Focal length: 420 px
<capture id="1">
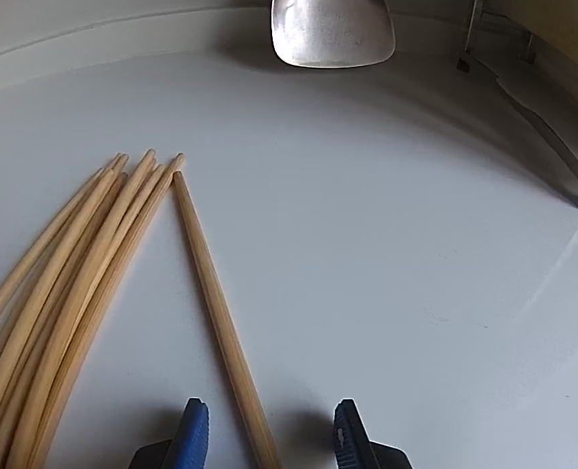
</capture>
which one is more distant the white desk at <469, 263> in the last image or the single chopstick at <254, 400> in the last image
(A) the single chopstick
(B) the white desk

(B) the white desk

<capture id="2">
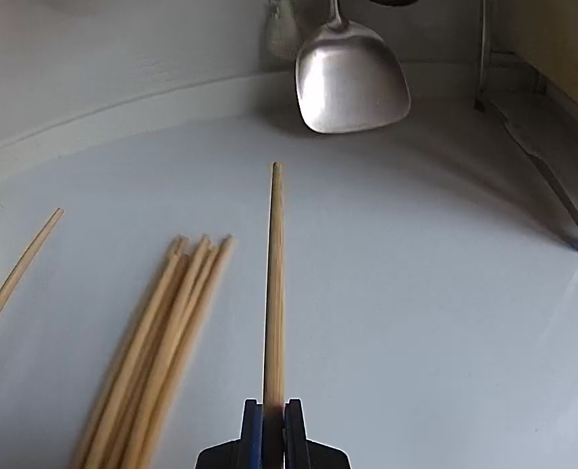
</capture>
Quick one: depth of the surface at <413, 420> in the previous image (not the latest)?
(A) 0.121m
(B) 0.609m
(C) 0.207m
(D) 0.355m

(A) 0.121m

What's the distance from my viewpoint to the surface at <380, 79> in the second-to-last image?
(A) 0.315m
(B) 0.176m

(A) 0.315m

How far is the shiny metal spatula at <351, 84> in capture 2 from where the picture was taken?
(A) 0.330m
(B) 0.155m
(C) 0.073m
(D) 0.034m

(A) 0.330m

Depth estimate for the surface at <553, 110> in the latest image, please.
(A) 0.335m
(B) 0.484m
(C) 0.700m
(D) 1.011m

(A) 0.335m

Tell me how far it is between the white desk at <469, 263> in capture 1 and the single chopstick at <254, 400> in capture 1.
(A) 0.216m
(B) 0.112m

(B) 0.112m

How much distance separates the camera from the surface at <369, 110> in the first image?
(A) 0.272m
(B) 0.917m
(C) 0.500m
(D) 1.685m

(A) 0.272m

